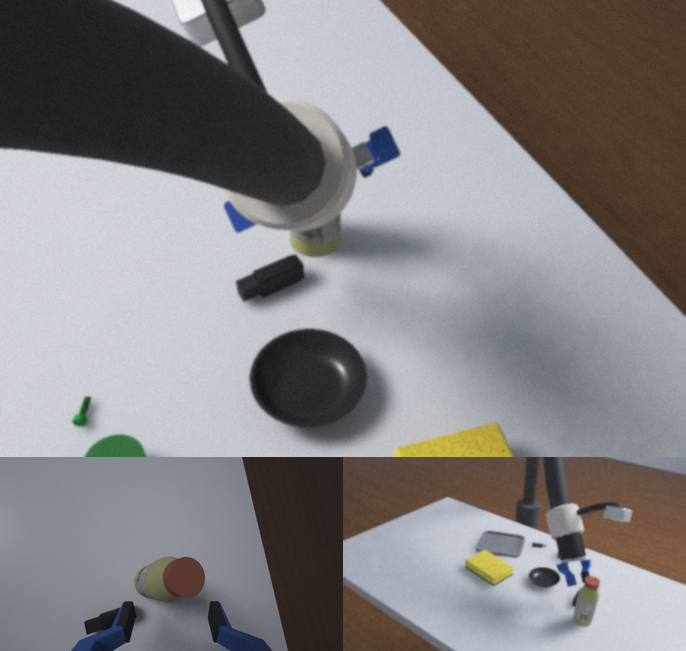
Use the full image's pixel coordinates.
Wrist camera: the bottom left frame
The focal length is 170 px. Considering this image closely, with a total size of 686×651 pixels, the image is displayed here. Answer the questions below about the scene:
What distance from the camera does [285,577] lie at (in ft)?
5.056

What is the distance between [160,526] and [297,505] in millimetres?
2161

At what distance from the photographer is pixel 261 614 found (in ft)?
0.932

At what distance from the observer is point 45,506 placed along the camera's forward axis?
0.195 m

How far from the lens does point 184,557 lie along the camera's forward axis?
0.124 metres

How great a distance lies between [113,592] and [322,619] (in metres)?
2.178

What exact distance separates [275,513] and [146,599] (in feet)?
6.081

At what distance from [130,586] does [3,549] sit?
5.48 inches

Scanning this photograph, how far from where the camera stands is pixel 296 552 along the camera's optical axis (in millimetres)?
1662

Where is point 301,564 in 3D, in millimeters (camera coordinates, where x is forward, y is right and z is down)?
(1658, 1299, 103)

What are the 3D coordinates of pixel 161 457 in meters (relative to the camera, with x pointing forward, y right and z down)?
(0.268, -0.016, -0.155)

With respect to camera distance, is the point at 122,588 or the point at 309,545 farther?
the point at 309,545

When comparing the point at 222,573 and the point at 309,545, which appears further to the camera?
the point at 309,545

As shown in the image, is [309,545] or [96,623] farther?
[309,545]

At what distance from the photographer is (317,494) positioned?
2.006 metres

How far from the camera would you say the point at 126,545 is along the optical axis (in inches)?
8.73

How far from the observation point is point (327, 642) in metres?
1.586

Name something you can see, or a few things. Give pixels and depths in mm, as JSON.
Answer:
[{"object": "bottle", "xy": [170, 579], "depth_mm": 117}, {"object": "plug", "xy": [101, 621], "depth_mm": 177}]
